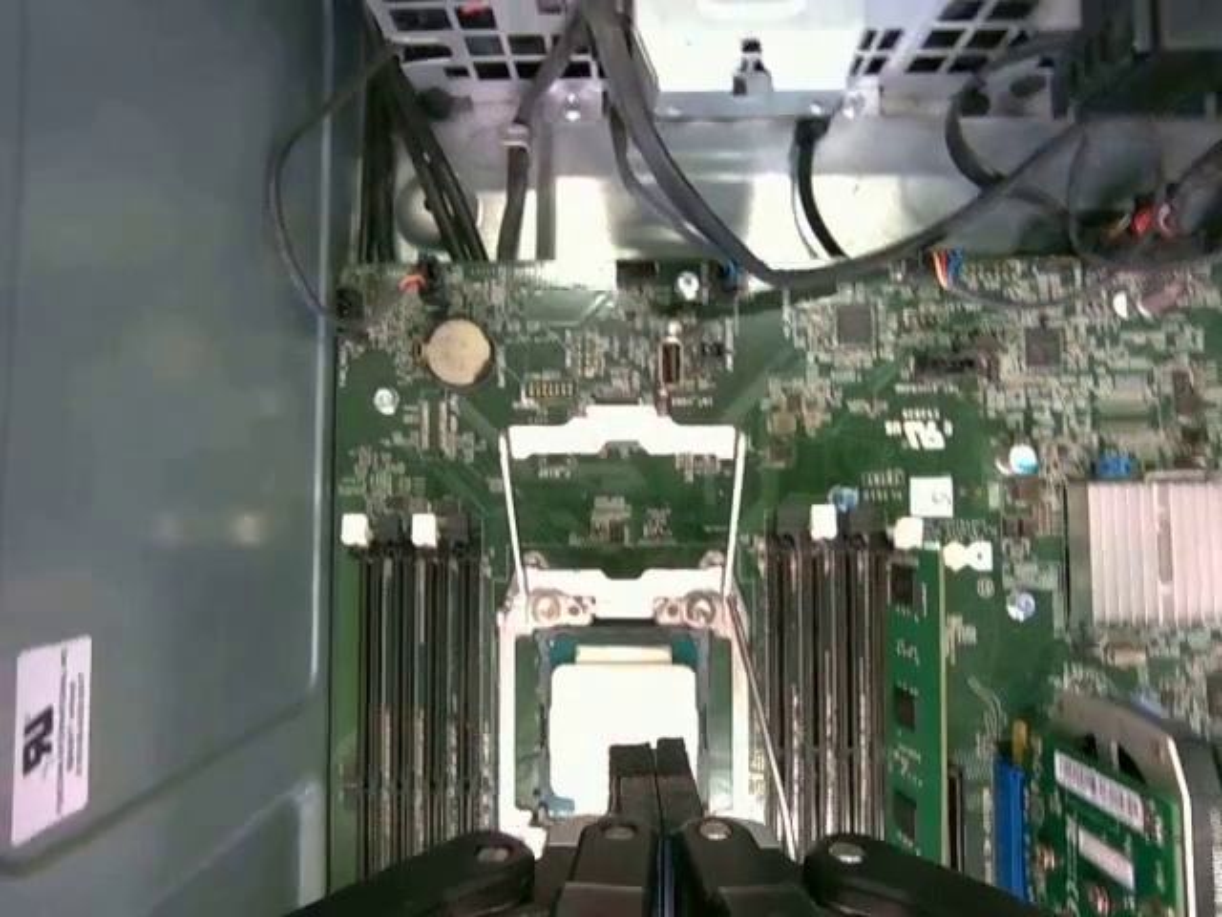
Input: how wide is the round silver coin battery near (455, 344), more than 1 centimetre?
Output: Yes
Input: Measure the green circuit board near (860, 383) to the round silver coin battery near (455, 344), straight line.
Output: Approximately 12.5 centimetres
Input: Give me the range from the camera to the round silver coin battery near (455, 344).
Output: Approximately 23.2 centimetres
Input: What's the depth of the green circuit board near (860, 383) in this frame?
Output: Approximately 23.4 centimetres
